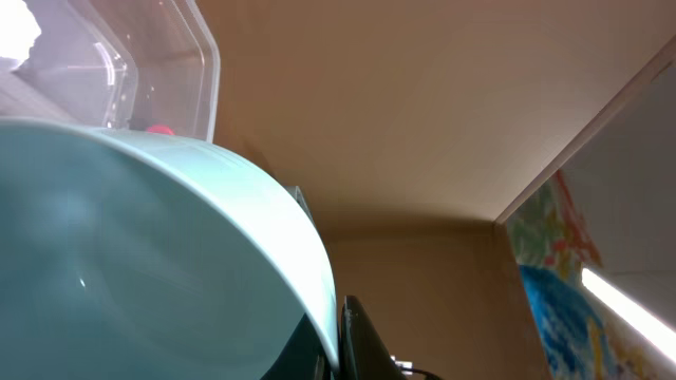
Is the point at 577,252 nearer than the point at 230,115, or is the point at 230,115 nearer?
the point at 230,115

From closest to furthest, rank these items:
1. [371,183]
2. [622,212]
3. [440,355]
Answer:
[371,183], [440,355], [622,212]

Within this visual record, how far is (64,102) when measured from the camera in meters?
0.274

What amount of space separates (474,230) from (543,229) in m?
1.538

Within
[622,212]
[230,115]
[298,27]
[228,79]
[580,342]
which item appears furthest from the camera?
[580,342]

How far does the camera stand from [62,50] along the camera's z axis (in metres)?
0.277

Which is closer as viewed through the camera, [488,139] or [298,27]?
[298,27]

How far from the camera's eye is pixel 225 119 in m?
0.637

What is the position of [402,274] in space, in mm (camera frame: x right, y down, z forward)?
(230, 300, 1228)

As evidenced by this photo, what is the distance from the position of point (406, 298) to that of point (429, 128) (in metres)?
0.693

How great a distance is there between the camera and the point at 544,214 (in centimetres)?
241.3

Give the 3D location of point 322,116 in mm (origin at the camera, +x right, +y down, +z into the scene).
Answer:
(-32, -148, 681)

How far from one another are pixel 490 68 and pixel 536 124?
0.220 meters

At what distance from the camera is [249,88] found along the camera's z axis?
23.72 inches

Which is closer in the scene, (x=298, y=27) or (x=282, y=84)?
(x=298, y=27)

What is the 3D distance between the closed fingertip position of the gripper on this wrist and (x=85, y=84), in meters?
0.326

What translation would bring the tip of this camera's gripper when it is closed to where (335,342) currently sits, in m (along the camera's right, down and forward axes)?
(0.000, -0.001, -0.023)

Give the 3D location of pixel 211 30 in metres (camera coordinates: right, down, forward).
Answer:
(-0.184, -0.234, 0.494)

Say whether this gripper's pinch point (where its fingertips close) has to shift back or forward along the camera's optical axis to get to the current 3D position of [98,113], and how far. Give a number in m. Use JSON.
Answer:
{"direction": "forward", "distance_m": 0.213}

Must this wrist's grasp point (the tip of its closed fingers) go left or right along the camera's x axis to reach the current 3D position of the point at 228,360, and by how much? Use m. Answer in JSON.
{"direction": "left", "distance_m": 0.045}

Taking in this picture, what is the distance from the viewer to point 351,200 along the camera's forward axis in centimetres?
100.9

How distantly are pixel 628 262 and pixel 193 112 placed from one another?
2317mm

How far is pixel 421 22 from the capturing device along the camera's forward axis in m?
0.493

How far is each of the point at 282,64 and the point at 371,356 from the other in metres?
0.558

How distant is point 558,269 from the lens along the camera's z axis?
7.522 feet

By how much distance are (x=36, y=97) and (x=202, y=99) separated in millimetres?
120

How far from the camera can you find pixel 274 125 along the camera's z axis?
70.0cm
